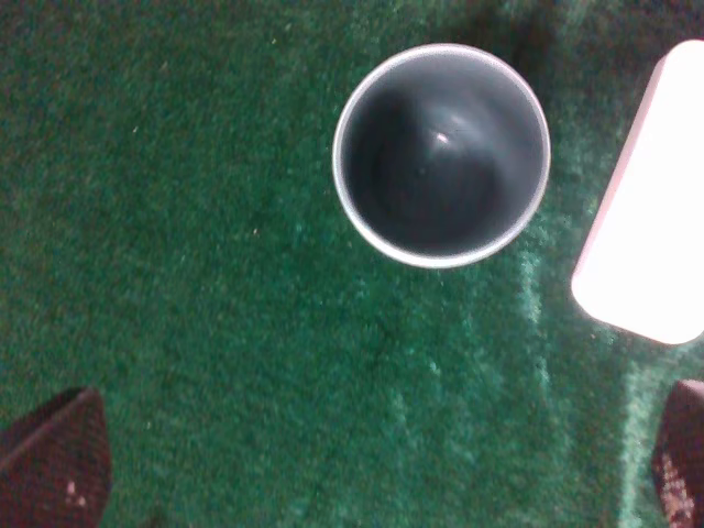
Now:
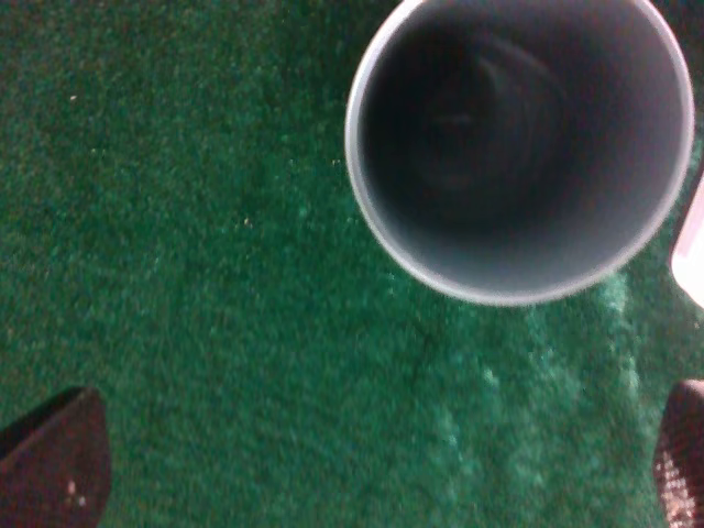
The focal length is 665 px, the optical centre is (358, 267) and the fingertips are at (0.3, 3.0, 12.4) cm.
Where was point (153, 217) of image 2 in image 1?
[184, 223]
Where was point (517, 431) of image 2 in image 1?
[453, 414]
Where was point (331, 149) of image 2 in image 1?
[324, 182]
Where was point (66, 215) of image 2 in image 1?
[118, 217]
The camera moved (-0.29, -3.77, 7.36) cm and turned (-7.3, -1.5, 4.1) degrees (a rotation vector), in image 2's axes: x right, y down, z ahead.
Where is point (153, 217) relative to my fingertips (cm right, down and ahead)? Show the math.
Match in image 1: (184, 223)
Lens distortion: small
Corrected for the turn = (184, 223) rotated by (7.3, 1.5, -4.1) degrees = (194, 150)
Shift in y = 150 − 217 = -67 px
Pixels from centre = 150 − 267 = -117 px
Depth = (focal length × move down − pixels from centre × move ahead) ÷ shift = (665 × (-3.77) − (-117) × 7.36) ÷ (-67) = (-2507.05 − (-861.12)) ÷ (-67) = -1645.93 ÷ (-67) = 24.6 cm
Right of the camera = (x − centre x) × depth ÷ focal length = (153 − 358) × 24.6 ÷ 665 = -7.6 cm
Down from the camera = (y − centre y) × depth ÷ focal length = (217 − 267) × 24.6 ÷ 665 = -1.8 cm
From the fingertips = (right, down, depth) − fingertips = (-7.6, -1.8, 24.6) − (0.3, 3.0, 12.4) = (-7.9, -4.8, 12.2) cm
Between the fingers? no
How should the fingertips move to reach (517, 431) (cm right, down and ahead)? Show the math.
Match in image 1: (453, 414)
Lens distortion: small
Corrected for the turn = (453, 414) rotated by (7.3, 1.5, -4.1) degrees = (476, 320)
Shift in y = 320 − 431 = -111 px
Pixels from centre = 320 − 267 = 53 px
Depth = (focal length × move down − pixels from centre × move ahead) ÷ shift = (665 × (-3.77) − 53 × 7.36) ÷ (-111) = (-2507.05 − 390.08) ÷ (-111) = -2897.13 ÷ (-111) = 26.1 cm
Right of the camera = (x − centre x) × depth ÷ focal length = (517 − 358) × 26.1 ÷ 665 = 6.2 cm
Down from the camera = (y − centre y) × depth ÷ focal length = (431 − 267) × 26.1 ÷ 665 = 6.4 cm
From the fingertips = (right, down, depth) − fingertips = (6.2, 6.4, 26.1) − (0.3, 3.0, 12.4) = (5.9, 3.4, 13.7) cm
Between the fingers? no
